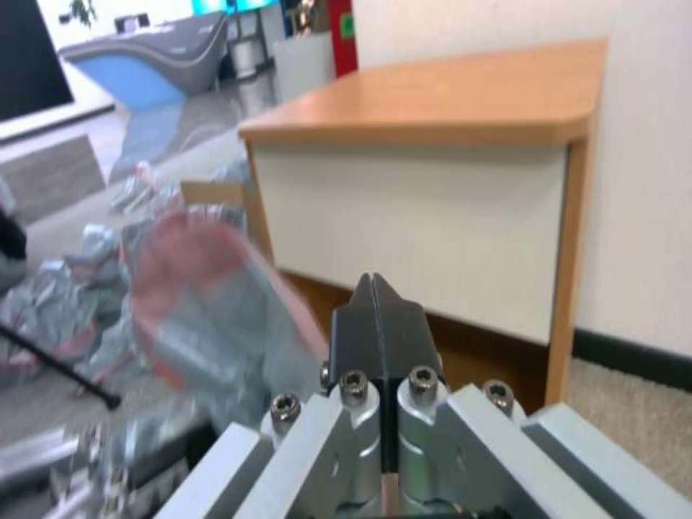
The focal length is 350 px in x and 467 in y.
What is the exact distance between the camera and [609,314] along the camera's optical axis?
661 millimetres

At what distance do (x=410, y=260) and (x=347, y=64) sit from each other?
24.94 inches

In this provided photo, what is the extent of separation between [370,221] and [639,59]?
44.4 cm

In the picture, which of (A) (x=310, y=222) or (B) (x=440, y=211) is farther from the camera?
(A) (x=310, y=222)

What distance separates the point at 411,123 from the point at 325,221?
0.551 ft

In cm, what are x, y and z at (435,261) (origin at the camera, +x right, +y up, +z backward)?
(10.0, 0.0, -39.0)

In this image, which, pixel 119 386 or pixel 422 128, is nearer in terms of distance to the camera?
pixel 422 128

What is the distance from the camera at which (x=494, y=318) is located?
37.5cm

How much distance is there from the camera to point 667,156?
0.527 m

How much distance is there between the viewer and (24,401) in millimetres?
837

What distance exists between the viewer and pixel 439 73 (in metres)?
0.495

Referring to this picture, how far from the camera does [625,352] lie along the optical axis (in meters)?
0.656

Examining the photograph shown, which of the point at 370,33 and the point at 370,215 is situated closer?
the point at 370,215

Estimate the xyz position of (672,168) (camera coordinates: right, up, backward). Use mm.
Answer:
(499, 106, -529)

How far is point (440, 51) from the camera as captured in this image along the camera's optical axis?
63.2 centimetres

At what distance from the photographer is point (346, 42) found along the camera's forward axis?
0.887 metres

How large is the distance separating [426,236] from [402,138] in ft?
0.290

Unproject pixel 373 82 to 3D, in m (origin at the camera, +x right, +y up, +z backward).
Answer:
(0.043, 0.206, -0.539)

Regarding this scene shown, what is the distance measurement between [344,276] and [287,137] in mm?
156

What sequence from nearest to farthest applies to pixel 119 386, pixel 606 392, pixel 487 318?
pixel 487 318, pixel 606 392, pixel 119 386

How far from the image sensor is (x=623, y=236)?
599mm

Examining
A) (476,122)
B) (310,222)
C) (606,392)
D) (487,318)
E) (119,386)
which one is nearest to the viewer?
(476,122)

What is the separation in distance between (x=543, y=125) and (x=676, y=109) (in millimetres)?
411
